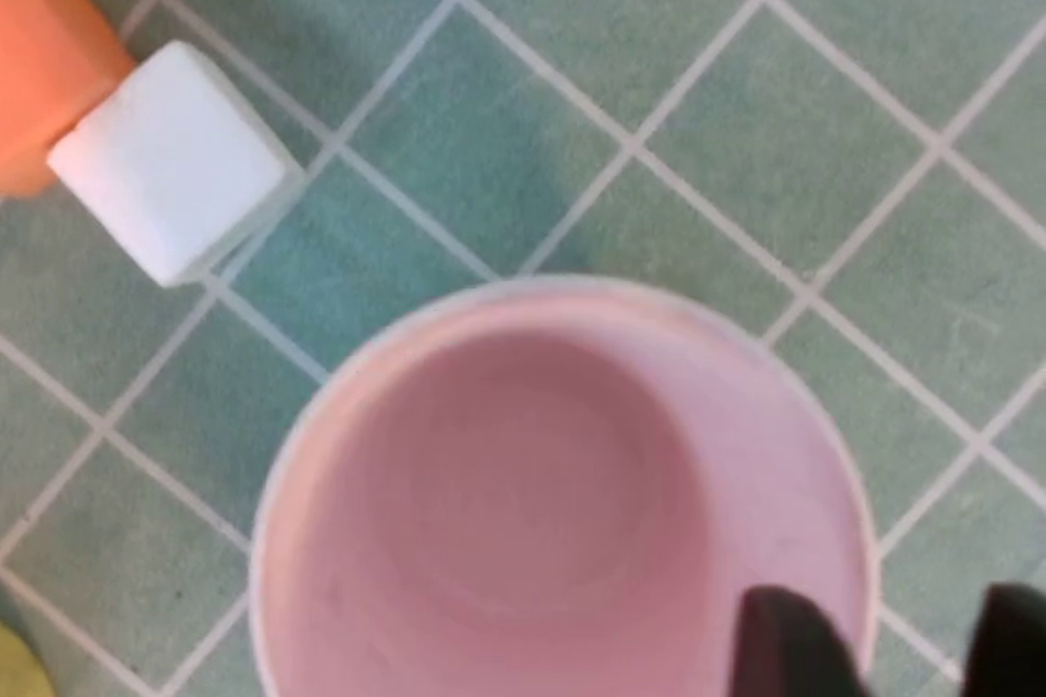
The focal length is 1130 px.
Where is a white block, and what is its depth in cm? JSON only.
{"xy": [177, 163], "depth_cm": 22.9}
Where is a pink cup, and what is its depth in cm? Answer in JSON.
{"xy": [527, 504], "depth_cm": 24.9}
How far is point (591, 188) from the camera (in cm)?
25.8
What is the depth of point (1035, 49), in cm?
25.3
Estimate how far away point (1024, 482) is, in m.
0.261
